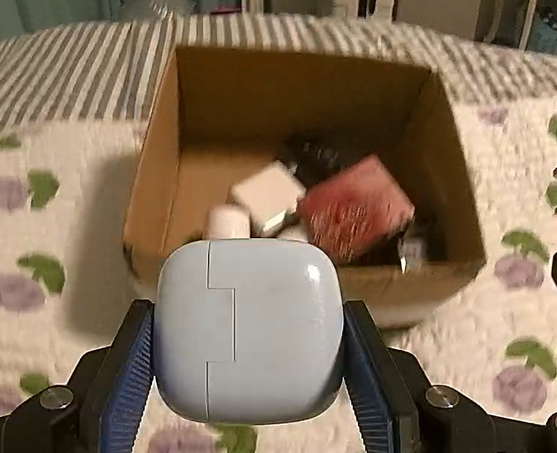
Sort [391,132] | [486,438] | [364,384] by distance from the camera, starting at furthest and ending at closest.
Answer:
[391,132] > [364,384] > [486,438]

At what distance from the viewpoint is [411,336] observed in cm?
33.1

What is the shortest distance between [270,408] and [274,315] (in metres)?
0.022

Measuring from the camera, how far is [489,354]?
1.015ft

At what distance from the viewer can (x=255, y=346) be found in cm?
10.1

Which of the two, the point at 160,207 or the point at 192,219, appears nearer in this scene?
the point at 160,207

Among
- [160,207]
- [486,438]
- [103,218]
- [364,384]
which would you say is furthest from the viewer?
[103,218]

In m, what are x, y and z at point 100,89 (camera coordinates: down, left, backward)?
(-0.151, 0.197, -0.457)

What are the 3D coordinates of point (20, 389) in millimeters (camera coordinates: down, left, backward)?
(113, 170, -254)

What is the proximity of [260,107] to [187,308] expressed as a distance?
308 mm

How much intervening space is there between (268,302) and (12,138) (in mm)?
402

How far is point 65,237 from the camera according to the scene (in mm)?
344

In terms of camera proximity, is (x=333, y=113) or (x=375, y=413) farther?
(x=333, y=113)

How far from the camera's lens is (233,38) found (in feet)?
1.718

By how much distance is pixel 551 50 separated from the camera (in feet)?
5.639

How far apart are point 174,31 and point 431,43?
343mm

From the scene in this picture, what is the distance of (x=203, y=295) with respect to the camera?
10.5 centimetres

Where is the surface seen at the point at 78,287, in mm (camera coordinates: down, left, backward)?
(48, 150, -318)

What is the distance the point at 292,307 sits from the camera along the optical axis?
105 millimetres

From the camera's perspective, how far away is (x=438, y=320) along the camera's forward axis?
1.098ft

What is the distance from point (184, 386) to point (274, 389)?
0.067 ft

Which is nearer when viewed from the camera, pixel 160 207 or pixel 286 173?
pixel 160 207

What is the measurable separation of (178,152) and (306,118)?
0.118m
